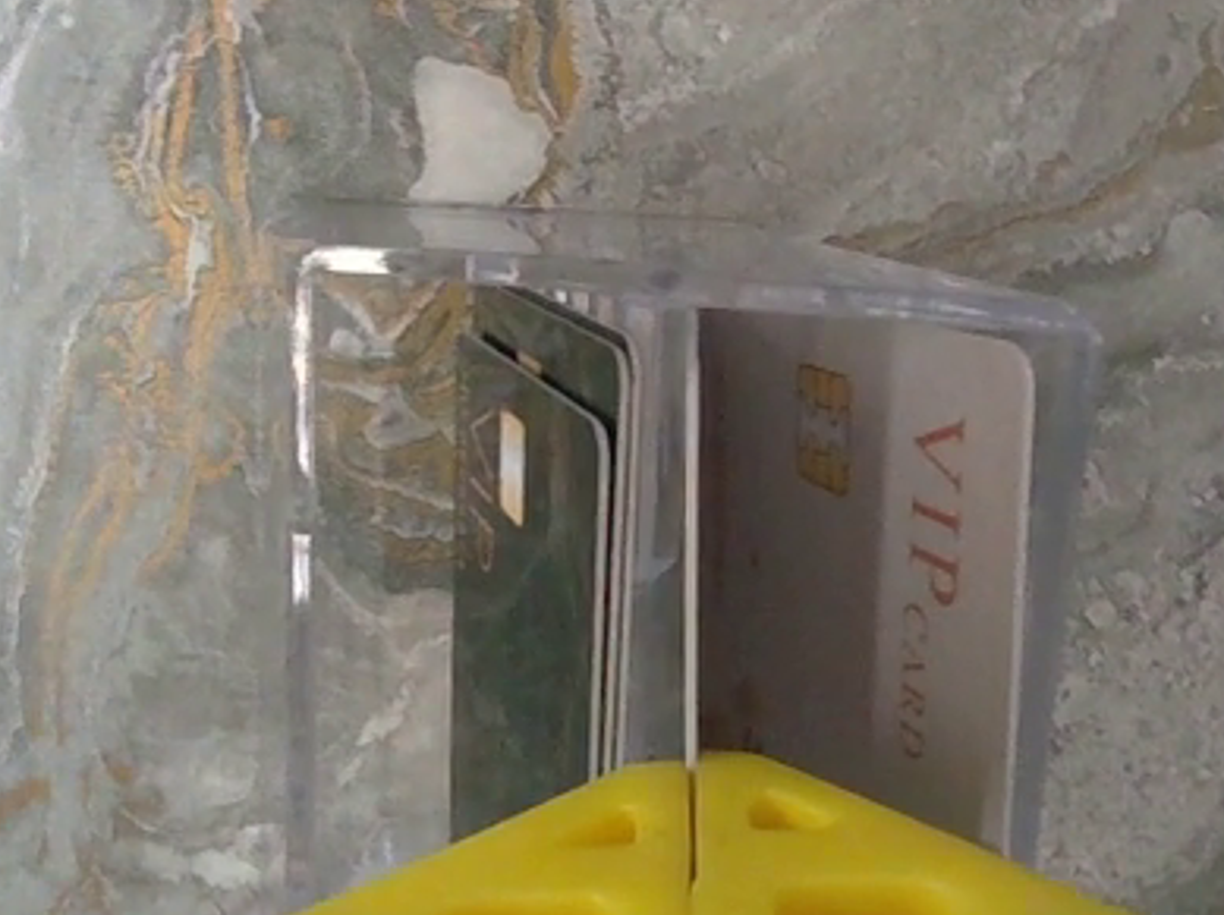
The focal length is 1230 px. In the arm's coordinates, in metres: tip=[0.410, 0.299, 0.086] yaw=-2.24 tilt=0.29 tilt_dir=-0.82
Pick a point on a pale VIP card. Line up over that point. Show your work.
Pale VIP card: pixel (879, 542)
Spot straight below the gripper: (662, 543)
Offset right in the image ≈ 0.017 m
Offset up in the image ≈ 0.017 m
Image right, in the arm's axes = (cos(yaw), sin(yaw)) = (cos(-2.24), sin(-2.24)) = (-0.620, -0.784)
Image up, in the arm's axes = (-sin(yaw), cos(yaw)) = (0.784, -0.620)
Move = offset right × image right + offset up × image up = 0.017 × (-0.620, -0.784) + 0.017 × (0.784, -0.620) = (0.003, -0.024) m
Target = tip + move = (0.410, 0.299) + (0.003, -0.024) = (0.413, 0.275) m
Length of the move = √(0.003² + (-0.024)²) = 0.024 m
Lined up already (within 0.02 m)? 0.024 ≥ 0.02, so no
